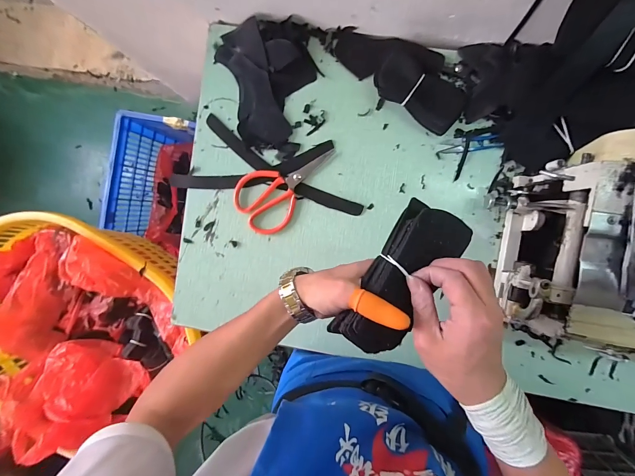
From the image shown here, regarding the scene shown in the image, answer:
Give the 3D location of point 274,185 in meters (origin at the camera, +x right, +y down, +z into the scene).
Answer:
(-0.075, -0.090, 0.503)

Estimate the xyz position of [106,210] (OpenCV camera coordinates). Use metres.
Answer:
(-0.649, -0.084, 0.899)

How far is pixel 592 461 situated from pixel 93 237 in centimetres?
167.3

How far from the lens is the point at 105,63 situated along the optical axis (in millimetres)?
1232

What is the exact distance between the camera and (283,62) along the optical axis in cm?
48.7

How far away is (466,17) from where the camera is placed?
1.383ft

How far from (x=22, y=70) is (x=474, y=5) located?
1767 millimetres

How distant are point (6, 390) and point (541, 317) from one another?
3.392ft

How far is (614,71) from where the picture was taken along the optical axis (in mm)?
355

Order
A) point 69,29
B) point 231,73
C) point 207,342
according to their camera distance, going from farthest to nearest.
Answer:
point 69,29 > point 231,73 > point 207,342

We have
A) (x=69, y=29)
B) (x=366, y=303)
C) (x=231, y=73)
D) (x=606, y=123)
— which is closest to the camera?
(x=366, y=303)

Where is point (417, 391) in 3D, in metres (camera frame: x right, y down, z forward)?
(0.125, 0.193, 0.367)

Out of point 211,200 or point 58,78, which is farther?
point 58,78

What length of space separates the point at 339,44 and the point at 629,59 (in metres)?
0.373

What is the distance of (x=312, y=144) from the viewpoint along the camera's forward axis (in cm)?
50.0

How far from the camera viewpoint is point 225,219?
1.700ft

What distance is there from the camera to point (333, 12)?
434 mm

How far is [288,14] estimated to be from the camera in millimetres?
461

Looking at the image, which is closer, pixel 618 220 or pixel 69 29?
pixel 618 220

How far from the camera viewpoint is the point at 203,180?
0.520 meters

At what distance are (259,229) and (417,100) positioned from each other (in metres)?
0.331

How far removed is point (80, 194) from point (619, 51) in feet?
5.449

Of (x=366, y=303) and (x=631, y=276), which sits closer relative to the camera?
(x=366, y=303)
